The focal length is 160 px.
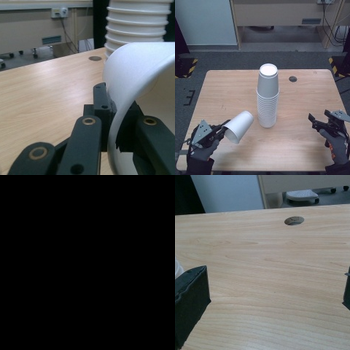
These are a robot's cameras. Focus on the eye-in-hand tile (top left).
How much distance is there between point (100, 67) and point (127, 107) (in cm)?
45.9

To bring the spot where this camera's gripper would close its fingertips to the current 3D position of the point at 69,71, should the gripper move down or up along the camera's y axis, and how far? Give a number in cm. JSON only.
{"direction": "up", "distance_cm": 5.6}

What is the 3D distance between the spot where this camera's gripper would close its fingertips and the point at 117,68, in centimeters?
2.3

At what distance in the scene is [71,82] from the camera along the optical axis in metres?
0.439

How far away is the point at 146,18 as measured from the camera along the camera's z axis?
19.7cm

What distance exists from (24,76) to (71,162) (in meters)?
0.451

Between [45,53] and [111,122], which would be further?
[45,53]

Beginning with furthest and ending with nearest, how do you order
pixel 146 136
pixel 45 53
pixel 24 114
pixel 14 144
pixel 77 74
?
pixel 45 53 → pixel 77 74 → pixel 24 114 → pixel 14 144 → pixel 146 136

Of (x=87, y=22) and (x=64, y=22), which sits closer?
(x=64, y=22)

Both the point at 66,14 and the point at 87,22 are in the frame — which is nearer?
the point at 66,14

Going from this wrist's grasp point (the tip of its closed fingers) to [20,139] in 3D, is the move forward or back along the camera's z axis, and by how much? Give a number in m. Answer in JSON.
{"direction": "forward", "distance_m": 0.156}

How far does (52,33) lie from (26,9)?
317 mm

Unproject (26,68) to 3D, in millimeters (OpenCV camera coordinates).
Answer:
(-196, -62, 516)

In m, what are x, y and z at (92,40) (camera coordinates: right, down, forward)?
(0.060, -0.577, 1.941)

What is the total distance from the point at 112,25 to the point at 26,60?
2.055m

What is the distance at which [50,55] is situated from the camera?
2.258 metres

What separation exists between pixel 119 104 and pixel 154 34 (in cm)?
16.9

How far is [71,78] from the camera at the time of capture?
456 mm

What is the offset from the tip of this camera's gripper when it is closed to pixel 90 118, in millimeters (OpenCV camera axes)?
(-12, 7, -38)

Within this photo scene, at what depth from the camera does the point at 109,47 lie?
0.237 meters

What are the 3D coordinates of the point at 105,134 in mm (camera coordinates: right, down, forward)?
(9, 24, 81)

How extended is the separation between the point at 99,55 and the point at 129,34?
16.76 inches

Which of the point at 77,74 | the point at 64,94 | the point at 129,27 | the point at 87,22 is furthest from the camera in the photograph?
the point at 87,22

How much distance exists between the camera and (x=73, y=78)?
0.456 meters

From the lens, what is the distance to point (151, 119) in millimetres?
73

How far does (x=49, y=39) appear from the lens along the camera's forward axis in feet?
5.349

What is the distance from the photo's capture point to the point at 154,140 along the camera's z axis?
6.0 cm
